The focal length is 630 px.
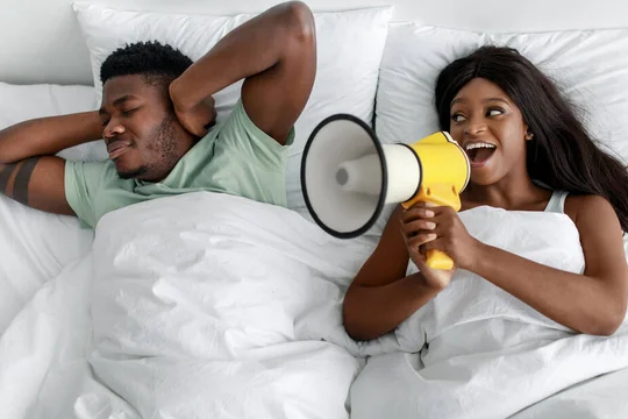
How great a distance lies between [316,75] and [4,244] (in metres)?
0.93

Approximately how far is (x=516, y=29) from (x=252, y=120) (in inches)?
32.1

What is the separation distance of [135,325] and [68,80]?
1.07m

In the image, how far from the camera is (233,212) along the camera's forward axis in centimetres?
139

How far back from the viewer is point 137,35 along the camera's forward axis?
5.83 feet

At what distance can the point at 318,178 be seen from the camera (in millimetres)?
1005

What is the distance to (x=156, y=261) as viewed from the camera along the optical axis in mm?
1332

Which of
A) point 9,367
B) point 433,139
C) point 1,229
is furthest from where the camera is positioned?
point 1,229

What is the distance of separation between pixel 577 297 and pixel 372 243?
524 mm

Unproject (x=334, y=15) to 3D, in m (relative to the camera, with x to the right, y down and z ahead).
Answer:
(0.06, -0.53, 1.72)

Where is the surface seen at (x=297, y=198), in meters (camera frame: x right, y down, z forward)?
(-0.05, -0.03, 1.68)

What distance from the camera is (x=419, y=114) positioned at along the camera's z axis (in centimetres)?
168

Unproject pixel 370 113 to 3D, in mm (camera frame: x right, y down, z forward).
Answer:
(158, -269, 1756)

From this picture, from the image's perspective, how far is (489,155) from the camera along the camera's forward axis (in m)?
1.37

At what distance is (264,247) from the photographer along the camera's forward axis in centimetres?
137

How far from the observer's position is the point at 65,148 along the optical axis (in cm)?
171

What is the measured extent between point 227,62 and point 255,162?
0.24 metres

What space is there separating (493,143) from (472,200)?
17 centimetres

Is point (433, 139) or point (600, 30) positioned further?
point (600, 30)

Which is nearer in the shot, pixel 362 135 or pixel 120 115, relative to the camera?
pixel 362 135

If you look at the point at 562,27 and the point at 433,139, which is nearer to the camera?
the point at 433,139

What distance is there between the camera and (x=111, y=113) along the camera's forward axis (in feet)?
5.01

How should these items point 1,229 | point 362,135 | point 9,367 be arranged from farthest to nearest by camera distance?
1. point 1,229
2. point 9,367
3. point 362,135
